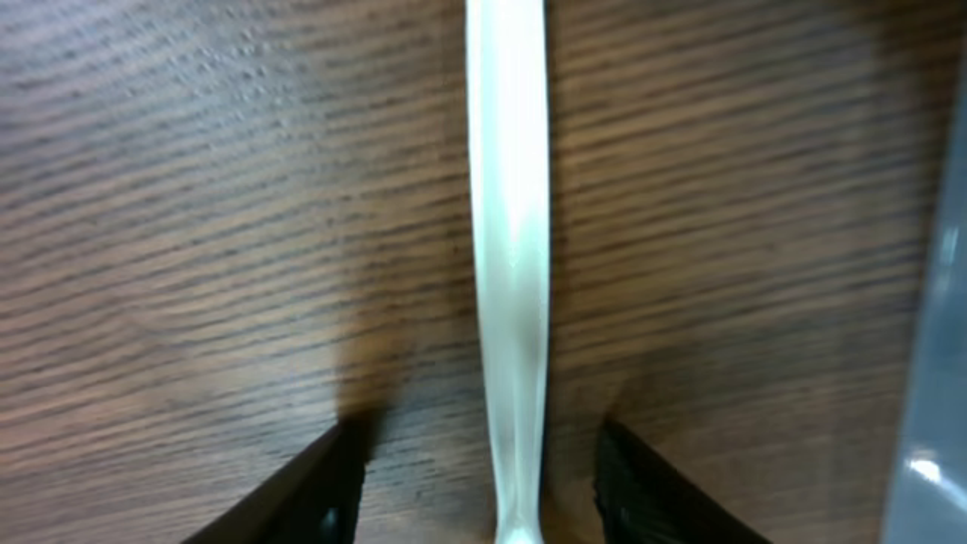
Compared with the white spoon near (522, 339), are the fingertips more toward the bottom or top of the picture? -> bottom
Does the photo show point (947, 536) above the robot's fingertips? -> no
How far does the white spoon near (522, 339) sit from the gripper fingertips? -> 2.7 cm
